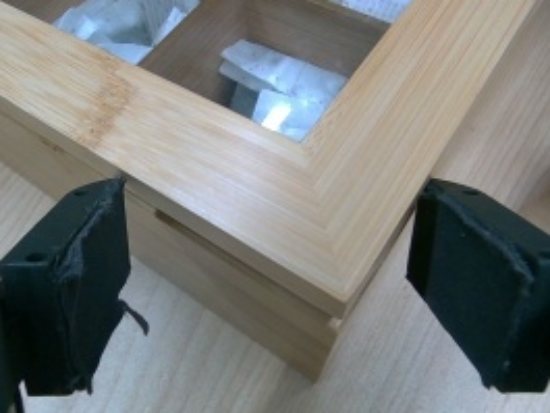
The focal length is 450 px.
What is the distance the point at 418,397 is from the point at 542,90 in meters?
0.150

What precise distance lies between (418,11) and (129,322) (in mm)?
137

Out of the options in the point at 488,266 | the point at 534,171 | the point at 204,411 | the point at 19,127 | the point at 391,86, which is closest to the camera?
the point at 488,266

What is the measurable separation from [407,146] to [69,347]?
71 mm

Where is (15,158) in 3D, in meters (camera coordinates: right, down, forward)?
(-0.104, -0.019, 0.174)

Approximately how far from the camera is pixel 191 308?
0.550 ft

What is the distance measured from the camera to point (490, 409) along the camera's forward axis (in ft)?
0.491

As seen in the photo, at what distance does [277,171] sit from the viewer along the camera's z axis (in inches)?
3.50

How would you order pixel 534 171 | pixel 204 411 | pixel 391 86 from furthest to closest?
pixel 534 171, pixel 204 411, pixel 391 86

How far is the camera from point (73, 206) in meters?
0.082

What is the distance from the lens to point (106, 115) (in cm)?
9.8

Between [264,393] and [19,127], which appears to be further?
[264,393]

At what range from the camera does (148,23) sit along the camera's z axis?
176mm

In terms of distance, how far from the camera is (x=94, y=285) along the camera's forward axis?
0.078m

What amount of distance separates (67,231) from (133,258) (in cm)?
10.8

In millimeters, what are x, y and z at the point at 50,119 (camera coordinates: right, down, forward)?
(-51, -20, 99)

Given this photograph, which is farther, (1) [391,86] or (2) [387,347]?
(2) [387,347]

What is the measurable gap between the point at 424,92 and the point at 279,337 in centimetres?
7.7

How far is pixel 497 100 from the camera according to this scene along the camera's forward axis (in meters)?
0.211

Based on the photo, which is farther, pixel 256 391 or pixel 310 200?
pixel 256 391

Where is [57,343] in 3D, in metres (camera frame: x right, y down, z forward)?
(-0.035, 0.022, 0.068)

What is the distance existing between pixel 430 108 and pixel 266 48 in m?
0.079

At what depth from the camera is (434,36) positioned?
0.329 feet
